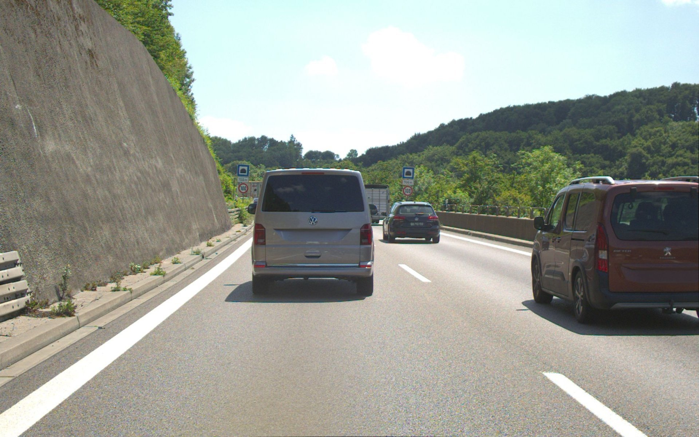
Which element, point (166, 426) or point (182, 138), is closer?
point (166, 426)

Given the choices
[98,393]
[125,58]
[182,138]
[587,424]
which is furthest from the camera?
[182,138]

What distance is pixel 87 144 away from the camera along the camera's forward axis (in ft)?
68.8

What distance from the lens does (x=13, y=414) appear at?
8759mm

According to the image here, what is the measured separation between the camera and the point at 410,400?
31.1 feet

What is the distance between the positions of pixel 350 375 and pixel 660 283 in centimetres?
491

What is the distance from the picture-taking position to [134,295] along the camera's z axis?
696 inches

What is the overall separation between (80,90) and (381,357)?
11582 mm

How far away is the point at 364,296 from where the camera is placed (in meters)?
19.3

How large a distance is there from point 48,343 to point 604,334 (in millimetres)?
6393

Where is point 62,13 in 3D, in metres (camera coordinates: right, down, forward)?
(-5.07, -3.55, 22.18)

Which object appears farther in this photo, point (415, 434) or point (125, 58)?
point (125, 58)

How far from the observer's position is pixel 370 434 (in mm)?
8125

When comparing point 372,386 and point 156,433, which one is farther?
point 372,386

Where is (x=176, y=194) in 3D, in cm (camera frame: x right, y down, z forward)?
(-427, -49, 3123)

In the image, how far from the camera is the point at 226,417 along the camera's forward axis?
8.72 m

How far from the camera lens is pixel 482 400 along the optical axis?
9562 mm

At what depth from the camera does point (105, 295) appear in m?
17.5

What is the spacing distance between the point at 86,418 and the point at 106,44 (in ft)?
62.6

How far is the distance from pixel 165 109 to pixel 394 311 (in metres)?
18.6

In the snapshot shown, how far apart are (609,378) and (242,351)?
360 centimetres

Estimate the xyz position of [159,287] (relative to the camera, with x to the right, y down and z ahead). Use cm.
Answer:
(-306, 119, 2036)

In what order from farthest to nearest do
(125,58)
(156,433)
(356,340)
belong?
(125,58), (356,340), (156,433)
